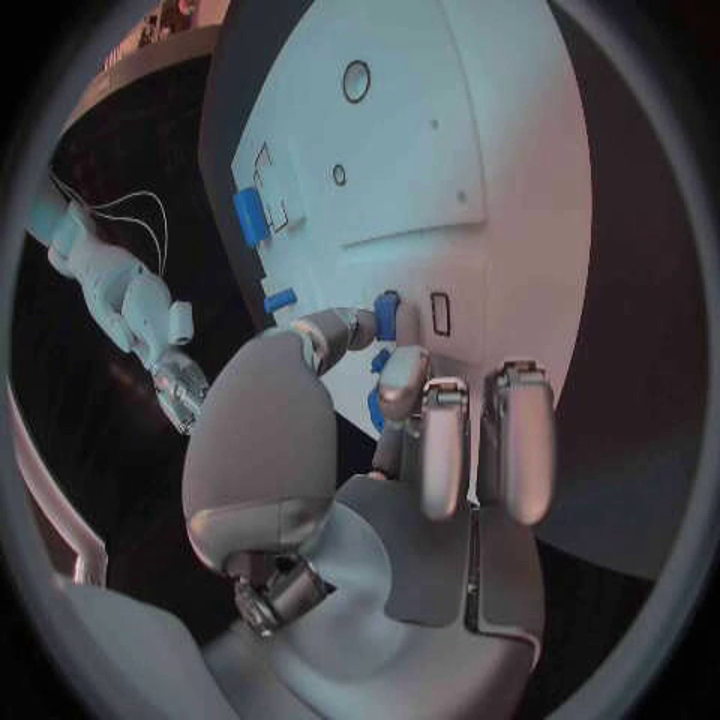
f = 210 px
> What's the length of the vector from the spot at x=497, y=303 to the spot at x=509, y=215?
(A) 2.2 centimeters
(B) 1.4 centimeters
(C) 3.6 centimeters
C
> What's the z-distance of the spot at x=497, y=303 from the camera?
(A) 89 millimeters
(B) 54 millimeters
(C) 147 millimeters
A
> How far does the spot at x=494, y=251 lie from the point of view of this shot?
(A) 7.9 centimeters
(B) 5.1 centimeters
A
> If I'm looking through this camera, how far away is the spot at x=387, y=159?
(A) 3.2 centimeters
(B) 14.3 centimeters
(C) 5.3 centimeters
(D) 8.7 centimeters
D
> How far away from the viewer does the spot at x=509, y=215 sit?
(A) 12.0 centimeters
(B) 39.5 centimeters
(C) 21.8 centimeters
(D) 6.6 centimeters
D
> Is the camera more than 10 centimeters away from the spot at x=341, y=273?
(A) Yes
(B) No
A
